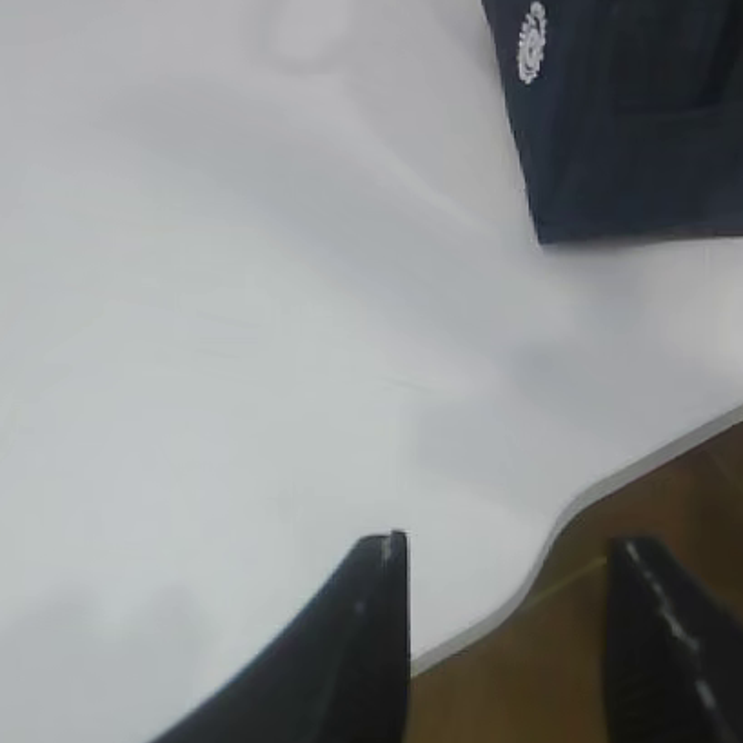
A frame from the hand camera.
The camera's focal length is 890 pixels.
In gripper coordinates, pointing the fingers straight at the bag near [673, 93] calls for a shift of 6.8 cm right and 4.5 cm up.
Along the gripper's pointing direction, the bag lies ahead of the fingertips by 27.0 cm.
